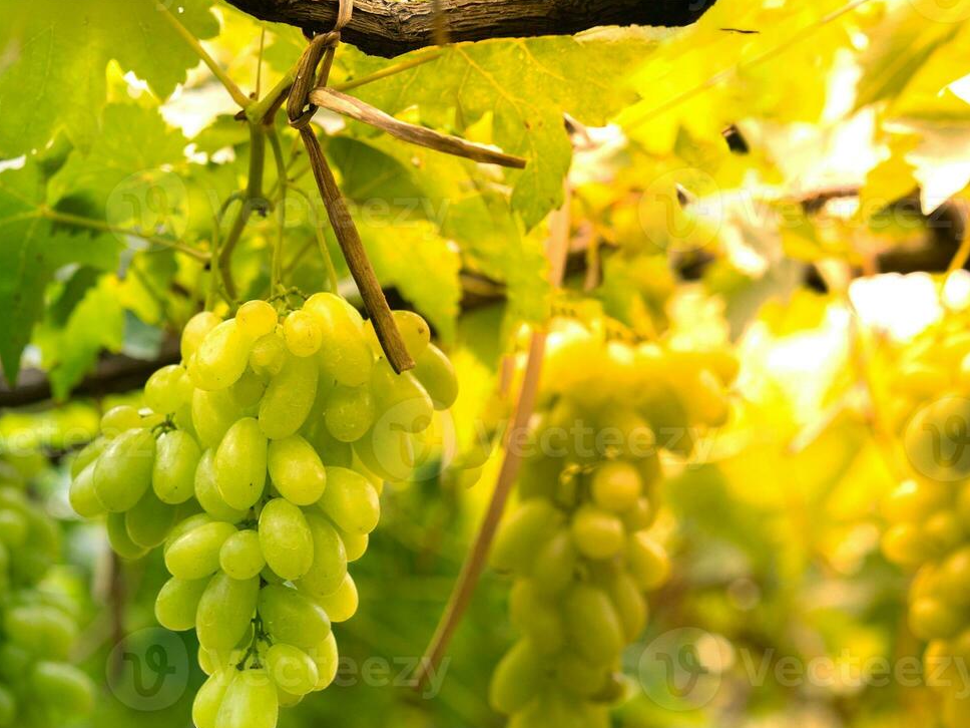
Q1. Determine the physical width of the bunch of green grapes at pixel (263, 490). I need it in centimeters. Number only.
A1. 12.4

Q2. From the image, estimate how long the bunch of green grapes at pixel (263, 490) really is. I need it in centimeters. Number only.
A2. 18.5

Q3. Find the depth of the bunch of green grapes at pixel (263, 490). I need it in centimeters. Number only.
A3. 65.6

